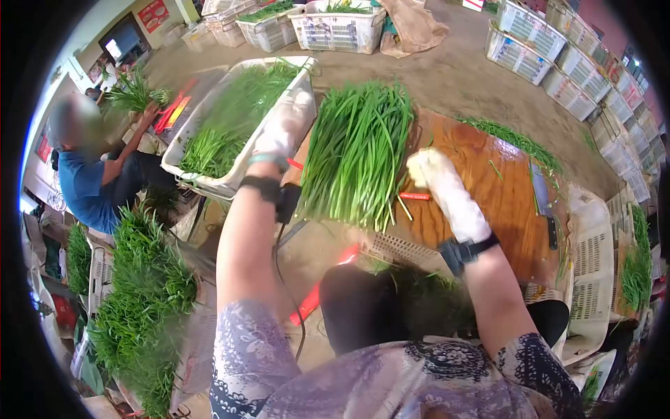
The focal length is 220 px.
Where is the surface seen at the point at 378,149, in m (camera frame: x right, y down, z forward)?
(0.061, -0.125, 0.434)

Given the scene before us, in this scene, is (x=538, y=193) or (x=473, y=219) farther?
(x=538, y=193)

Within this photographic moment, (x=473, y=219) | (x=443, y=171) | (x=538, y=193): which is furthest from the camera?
(x=538, y=193)

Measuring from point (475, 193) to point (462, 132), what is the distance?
0.193 metres

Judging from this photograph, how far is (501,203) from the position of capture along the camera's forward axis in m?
0.457

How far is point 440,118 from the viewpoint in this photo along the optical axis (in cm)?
55.5

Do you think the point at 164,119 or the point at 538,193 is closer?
the point at 538,193

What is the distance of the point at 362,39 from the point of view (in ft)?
3.715

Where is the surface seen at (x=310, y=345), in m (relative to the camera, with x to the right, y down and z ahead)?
(-0.151, 0.528, 0.710)

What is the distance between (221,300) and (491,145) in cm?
72.1

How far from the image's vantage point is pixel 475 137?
0.524 m

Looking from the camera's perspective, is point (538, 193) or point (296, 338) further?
point (296, 338)

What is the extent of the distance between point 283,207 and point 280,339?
20.7 centimetres

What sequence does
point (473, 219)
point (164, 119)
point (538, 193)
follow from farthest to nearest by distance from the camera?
point (164, 119)
point (538, 193)
point (473, 219)

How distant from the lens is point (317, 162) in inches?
17.69

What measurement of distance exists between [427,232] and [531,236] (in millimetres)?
331

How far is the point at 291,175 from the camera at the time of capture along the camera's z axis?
1.712 ft

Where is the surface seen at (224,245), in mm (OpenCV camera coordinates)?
(-167, 48, 250)

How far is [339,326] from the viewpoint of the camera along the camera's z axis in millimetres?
440

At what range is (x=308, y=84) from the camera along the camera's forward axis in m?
0.788

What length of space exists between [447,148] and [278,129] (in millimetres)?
427

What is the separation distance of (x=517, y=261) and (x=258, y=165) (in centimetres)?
60.7

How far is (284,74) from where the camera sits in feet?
2.338
